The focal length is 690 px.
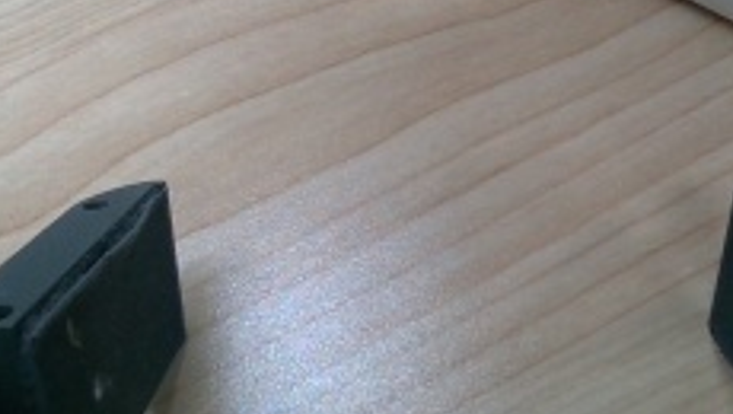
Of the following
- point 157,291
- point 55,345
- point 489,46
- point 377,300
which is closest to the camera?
point 55,345

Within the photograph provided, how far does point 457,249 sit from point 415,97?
0.030 meters

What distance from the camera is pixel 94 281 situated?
0.074m

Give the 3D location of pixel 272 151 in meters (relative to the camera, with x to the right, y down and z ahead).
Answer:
(-0.016, -0.010, 0.122)

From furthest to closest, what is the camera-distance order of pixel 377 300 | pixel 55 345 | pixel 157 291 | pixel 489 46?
1. pixel 489 46
2. pixel 377 300
3. pixel 157 291
4. pixel 55 345

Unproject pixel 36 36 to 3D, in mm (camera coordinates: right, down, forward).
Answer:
(-61, -32, 134)

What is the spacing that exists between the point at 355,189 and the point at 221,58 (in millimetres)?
37

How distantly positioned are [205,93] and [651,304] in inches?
3.33

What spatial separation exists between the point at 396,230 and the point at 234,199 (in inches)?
1.10

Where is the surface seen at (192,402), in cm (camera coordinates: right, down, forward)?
(-2.6, 2.9, 10.3)

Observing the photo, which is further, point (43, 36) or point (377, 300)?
point (43, 36)

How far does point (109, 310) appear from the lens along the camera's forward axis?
77 millimetres

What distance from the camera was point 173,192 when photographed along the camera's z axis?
0.389ft

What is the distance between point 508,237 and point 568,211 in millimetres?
12

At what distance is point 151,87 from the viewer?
12.8cm

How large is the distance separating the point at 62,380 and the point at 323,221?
5.5 centimetres

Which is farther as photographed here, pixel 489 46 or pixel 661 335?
pixel 489 46

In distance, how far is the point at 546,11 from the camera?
0.133m

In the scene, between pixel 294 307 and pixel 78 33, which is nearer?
pixel 294 307

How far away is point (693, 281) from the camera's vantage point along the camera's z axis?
0.356 ft

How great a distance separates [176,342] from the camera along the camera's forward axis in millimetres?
102

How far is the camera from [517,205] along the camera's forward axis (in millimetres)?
115

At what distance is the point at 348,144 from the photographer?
122mm
